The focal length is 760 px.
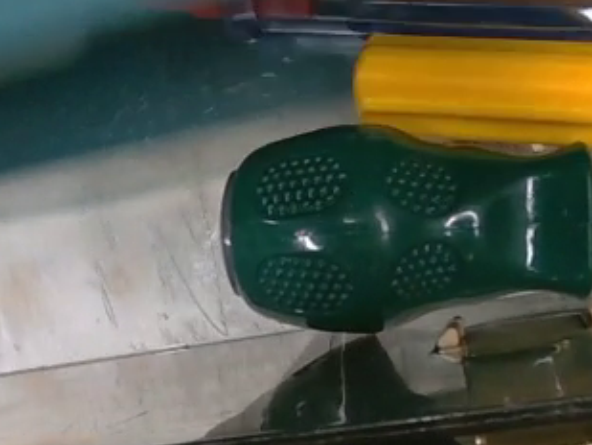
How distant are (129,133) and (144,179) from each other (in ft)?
0.053

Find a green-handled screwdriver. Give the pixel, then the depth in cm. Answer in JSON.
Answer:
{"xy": [409, 223], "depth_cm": 11.5}

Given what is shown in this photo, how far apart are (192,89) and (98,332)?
88 mm

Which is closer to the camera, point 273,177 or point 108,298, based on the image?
point 273,177

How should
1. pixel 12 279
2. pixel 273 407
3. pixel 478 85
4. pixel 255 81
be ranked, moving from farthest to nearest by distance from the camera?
pixel 12 279 > pixel 255 81 > pixel 478 85 > pixel 273 407

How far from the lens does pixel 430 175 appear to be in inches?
4.61

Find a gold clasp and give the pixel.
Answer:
[581,444]

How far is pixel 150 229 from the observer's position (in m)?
0.254

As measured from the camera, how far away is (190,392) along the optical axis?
250 mm

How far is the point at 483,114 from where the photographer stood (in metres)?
0.134

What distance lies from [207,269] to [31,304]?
0.222ft

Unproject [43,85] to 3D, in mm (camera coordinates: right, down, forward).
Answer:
(-85, -46, 264)

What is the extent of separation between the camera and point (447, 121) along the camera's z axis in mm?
138

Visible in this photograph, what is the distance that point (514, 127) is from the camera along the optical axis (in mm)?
135

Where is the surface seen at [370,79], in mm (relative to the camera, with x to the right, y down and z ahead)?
(14, -26, 138)

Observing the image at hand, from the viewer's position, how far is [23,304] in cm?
26.9

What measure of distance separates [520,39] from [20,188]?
19.1cm

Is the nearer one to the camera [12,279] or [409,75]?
[409,75]

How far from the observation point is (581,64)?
130mm
